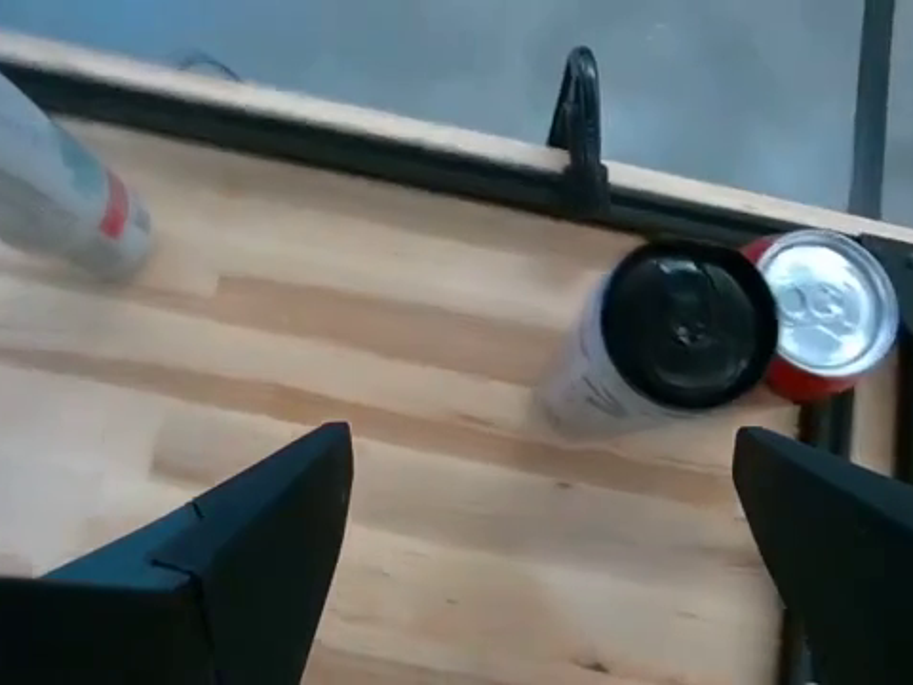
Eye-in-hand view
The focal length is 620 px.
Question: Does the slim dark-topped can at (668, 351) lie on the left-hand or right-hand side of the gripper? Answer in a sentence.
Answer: Relative to the gripper, the slim dark-topped can at (668, 351) is on the right.

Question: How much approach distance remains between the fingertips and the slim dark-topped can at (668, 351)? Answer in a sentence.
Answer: In the gripper's forward direction, the gap from the tips to the slim dark-topped can at (668, 351) measures 72 millimeters.

